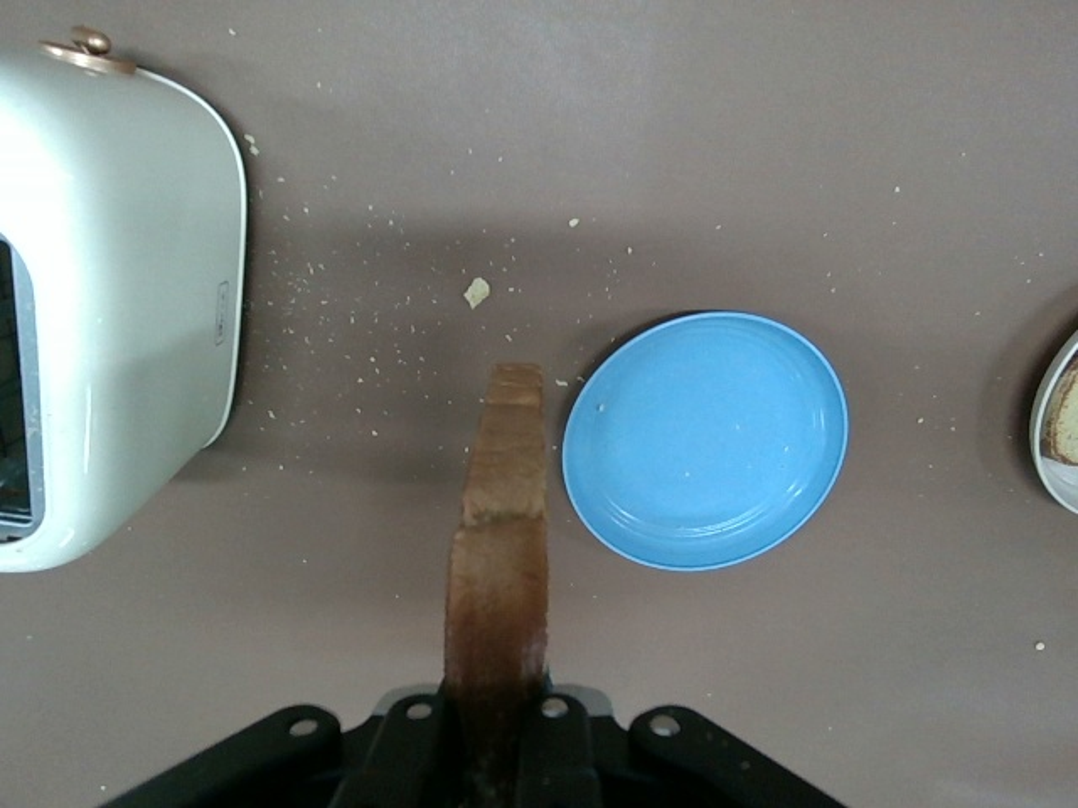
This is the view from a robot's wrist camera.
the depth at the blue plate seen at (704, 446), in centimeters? 46.7 cm
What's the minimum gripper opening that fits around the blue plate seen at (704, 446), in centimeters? 19.6 cm
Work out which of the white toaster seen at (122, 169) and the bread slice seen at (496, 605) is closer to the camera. the bread slice
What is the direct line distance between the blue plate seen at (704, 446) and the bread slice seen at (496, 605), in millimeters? 374 mm
